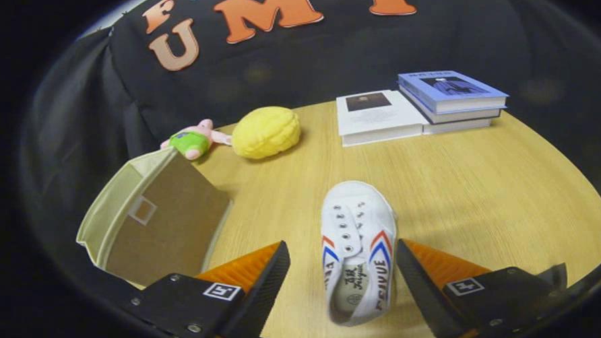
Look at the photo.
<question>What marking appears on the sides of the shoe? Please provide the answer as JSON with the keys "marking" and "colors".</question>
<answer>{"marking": "chevron-shaped stripes", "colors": ["red", "blue"]}</answer>
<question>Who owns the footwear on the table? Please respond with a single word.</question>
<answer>Unknown</answer>
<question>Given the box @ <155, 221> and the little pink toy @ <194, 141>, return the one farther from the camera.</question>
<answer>the little pink toy</answer>
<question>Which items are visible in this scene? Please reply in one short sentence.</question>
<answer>A white shoe, several books, a yellow plush item, a pink and green toy, a beige box and orange letters on a dark cloth are visible.</answer>
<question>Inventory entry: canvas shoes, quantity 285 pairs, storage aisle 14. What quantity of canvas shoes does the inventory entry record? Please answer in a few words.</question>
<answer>285 pairs</answer>
